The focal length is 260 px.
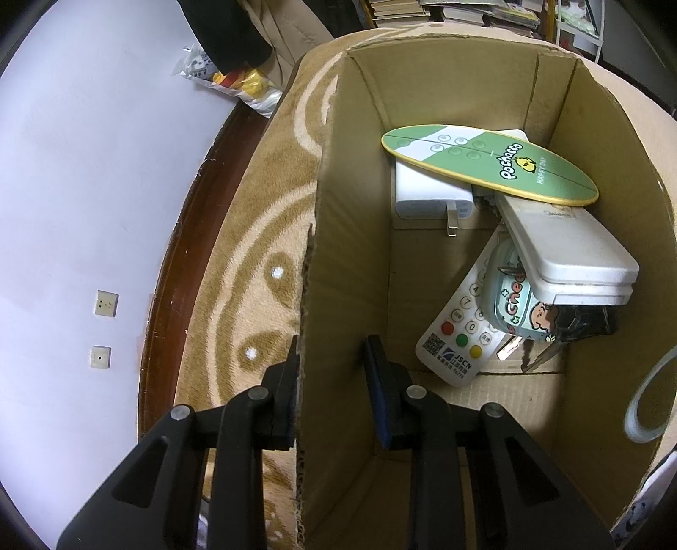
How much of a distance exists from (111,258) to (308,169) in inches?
32.95

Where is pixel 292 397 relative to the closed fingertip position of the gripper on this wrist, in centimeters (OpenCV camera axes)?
(-1.4, 0.6, -5.2)

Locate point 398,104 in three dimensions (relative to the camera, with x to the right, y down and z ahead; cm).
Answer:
(4.0, -11.0, 13.8)

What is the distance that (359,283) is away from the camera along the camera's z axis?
12.0 centimetres

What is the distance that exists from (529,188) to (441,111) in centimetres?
7.9

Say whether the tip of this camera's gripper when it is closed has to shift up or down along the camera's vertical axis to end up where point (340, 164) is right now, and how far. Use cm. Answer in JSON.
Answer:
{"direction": "up", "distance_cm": 8.0}

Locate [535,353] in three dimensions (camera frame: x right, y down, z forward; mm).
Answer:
(133, 52, 130)

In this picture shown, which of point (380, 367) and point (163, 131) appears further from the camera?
point (163, 131)

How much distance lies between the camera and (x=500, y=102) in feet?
0.375

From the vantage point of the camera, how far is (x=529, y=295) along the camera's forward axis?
0.339ft

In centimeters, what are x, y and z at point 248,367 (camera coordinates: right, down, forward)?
(-7.8, 8.3, 21.7)

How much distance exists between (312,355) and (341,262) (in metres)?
0.038

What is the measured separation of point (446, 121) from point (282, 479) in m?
0.327

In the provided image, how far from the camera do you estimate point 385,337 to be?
0.166 meters

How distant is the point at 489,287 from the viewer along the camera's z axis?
119 millimetres

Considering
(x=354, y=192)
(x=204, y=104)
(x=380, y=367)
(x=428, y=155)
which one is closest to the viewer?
(x=380, y=367)

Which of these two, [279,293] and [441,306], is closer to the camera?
[441,306]

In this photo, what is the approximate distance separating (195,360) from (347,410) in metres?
0.214

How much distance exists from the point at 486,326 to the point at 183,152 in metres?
1.062

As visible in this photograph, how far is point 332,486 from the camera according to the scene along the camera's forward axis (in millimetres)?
90

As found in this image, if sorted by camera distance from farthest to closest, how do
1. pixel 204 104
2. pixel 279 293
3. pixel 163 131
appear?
pixel 204 104, pixel 163 131, pixel 279 293

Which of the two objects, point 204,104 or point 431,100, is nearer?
point 431,100

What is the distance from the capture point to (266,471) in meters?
0.195

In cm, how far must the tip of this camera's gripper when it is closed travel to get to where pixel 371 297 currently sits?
3.1

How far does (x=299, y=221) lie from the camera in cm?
23.1

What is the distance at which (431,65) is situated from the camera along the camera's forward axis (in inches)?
4.05

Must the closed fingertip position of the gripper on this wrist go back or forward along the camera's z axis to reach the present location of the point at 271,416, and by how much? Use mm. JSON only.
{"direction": "back", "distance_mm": 58}
